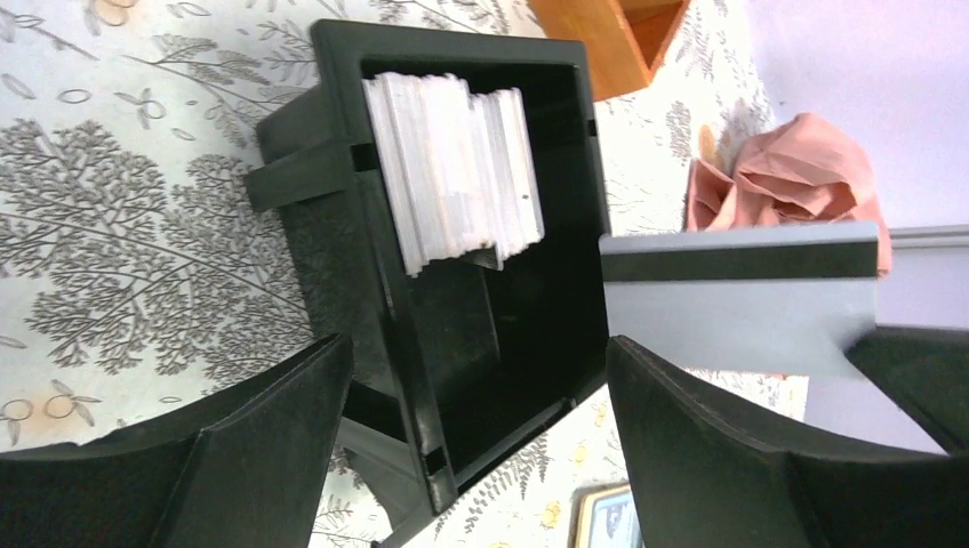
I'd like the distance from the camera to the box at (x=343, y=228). about 0.144 m
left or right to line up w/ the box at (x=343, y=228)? left
